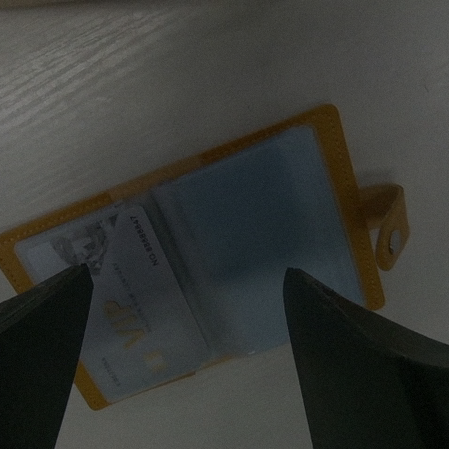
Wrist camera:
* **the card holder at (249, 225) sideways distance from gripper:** 0.025 m to the right
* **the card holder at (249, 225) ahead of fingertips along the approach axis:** 0.030 m
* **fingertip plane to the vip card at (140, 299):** 0.010 m
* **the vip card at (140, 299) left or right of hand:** Left
